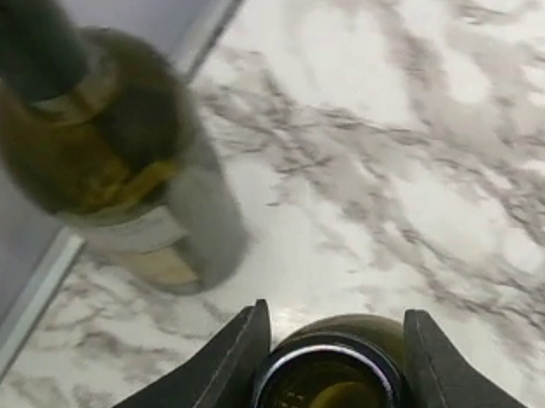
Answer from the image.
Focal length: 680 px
**Question:** What's the distance to pixel x=521, y=334 from the camera position?
**Answer:** Approximately 40.7 centimetres.

**Question:** What's the distance to pixel x=251, y=177 from the camera position?
**Answer:** Approximately 45.1 centimetres.

**Question:** What's the distance to pixel x=30, y=318 from the camera position?
**Answer:** Approximately 43.8 centimetres.

**Question:** What's the distance to pixel x=237, y=230 from the camera position?
**Answer:** Approximately 40.2 centimetres.

